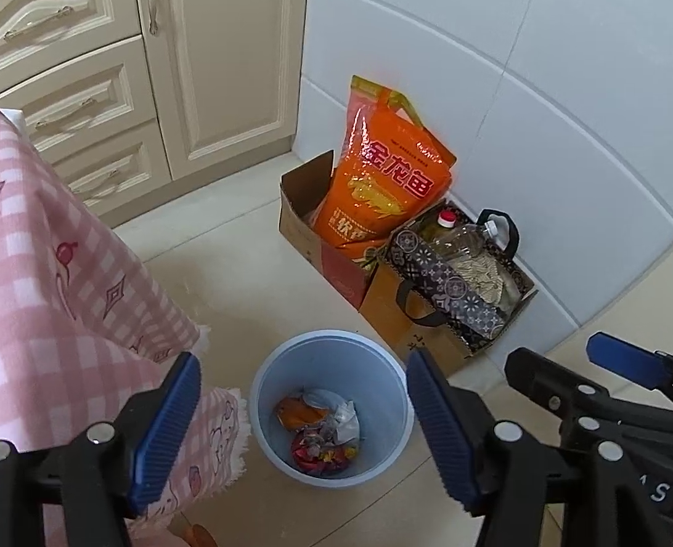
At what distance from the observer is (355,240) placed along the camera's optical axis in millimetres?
855

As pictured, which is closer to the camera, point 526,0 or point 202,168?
point 526,0

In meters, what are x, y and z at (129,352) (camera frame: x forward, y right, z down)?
(0.164, -0.101, 0.040)

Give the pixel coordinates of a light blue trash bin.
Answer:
[379,455]

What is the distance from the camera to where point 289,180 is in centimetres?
88.6

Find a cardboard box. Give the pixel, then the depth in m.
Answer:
(299, 227), 0.879 m

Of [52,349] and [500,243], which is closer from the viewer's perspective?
[52,349]

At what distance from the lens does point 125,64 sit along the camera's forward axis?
0.613m

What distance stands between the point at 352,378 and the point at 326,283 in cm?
32.2

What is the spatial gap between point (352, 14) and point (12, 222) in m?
0.812

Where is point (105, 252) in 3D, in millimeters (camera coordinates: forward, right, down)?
(206, -144, -12)

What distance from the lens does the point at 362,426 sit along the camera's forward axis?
2.442ft

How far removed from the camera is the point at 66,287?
16.3 cm

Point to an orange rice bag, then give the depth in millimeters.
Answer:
(385, 181), 781 millimeters

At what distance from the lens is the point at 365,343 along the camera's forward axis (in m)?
0.600

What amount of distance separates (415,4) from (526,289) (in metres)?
0.586

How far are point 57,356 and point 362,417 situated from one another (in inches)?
28.13

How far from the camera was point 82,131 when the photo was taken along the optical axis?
0.657 metres

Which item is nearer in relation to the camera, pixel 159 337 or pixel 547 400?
pixel 547 400

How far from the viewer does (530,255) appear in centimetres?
66.6
